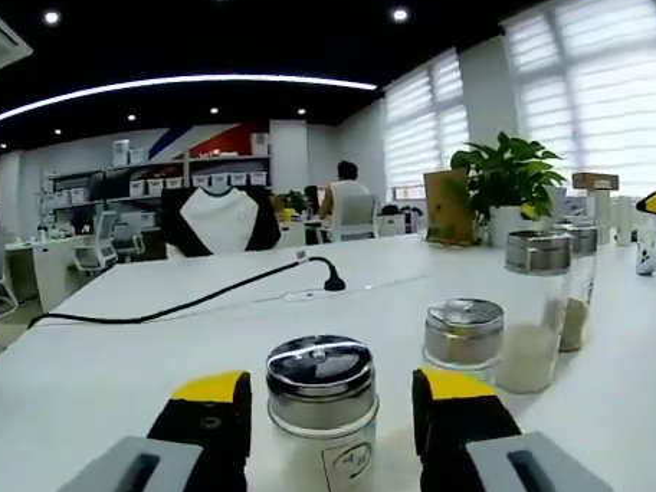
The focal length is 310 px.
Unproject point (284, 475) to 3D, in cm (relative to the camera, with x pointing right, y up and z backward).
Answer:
(-2.6, -13.1, -13.5)

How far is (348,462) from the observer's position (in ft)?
0.330

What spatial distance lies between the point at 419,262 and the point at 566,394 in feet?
1.813

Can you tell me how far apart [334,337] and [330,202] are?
2813 millimetres

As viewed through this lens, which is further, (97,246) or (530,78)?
(97,246)

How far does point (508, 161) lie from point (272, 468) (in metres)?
0.950

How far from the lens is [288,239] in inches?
111.30

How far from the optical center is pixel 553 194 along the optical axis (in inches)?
42.64

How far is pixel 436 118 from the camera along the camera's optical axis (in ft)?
10.545

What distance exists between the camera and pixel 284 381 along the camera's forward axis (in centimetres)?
9.9

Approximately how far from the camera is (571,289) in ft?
0.686

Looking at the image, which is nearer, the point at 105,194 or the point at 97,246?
the point at 97,246

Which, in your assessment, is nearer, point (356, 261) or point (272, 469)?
point (272, 469)

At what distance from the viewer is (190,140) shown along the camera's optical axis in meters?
4.628

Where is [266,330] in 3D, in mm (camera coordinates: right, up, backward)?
(-75, -103, -355)

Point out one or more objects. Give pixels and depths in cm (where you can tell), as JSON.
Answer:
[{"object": "white table", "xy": [153, 358], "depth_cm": 26.7}, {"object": "shorter jar", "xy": [463, 333], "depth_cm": 13.3}, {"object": "potted plant", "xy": [508, 183], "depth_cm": 77.7}, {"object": "seasoning bottle", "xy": [325, 425], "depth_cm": 9.7}, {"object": "black cable", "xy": [189, 305]}, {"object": "paper label", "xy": [350, 455], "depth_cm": 10.0}]

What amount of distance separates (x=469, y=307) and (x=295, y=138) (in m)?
5.377

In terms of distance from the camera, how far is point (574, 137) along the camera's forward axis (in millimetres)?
1666
